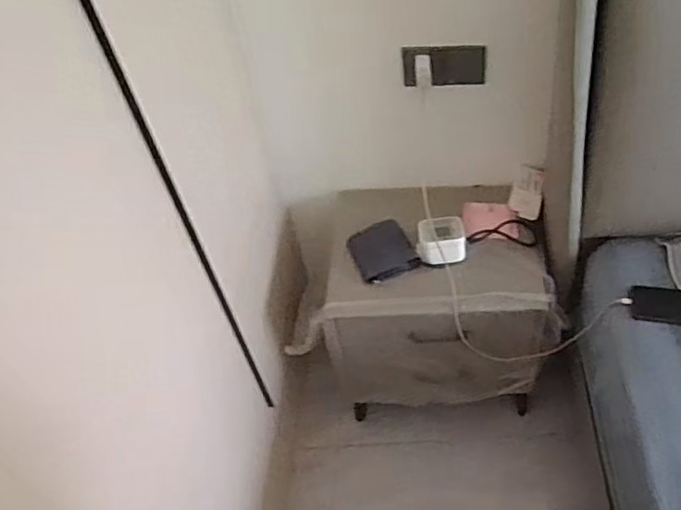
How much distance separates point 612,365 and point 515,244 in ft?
1.078

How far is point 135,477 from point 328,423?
742 millimetres

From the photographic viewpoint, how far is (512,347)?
117.8 centimetres

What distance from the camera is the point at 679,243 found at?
3.399 feet

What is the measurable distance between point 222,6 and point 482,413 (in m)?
1.038

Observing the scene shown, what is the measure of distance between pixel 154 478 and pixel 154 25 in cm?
64.7

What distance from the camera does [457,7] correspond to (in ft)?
3.650

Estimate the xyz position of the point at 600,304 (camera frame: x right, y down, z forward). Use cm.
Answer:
(51.0, 9.8, 109.2)

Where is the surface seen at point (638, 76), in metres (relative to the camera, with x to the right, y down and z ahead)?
(0.648, -0.390, 1.182)

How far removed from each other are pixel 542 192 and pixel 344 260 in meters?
0.449

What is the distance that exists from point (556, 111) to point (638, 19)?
0.891ft

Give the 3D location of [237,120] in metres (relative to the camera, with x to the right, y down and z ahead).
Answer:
(-0.174, -0.244, 1.142)

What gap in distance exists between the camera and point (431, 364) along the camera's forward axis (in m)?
1.253

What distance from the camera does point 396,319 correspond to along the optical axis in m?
1.194

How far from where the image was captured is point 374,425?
56.72 inches

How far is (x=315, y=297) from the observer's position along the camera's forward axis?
1456 millimetres

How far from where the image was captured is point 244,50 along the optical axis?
111.7cm

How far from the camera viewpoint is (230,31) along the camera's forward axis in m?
1.085
